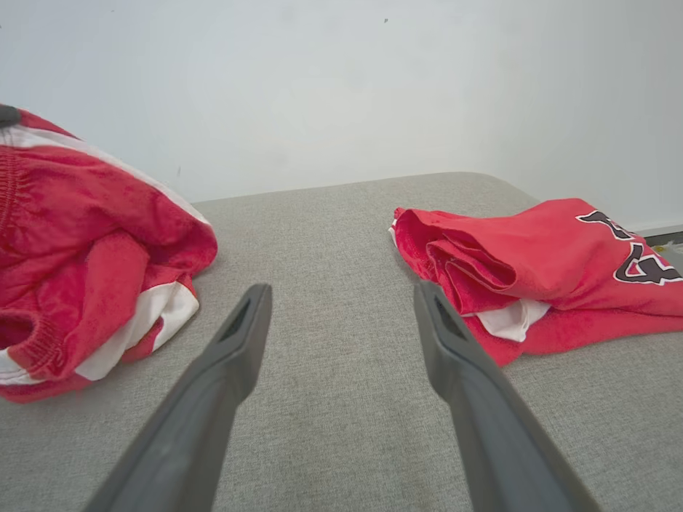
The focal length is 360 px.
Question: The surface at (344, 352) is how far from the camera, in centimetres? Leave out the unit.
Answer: 22.9

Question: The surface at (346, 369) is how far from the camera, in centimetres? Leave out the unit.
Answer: 21.9

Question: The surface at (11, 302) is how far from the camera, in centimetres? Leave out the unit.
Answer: 19.2

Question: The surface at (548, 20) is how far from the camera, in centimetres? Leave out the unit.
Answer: 61.8

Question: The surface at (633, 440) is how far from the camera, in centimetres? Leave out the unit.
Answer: 17.5

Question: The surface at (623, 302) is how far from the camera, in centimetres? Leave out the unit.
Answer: 23.2

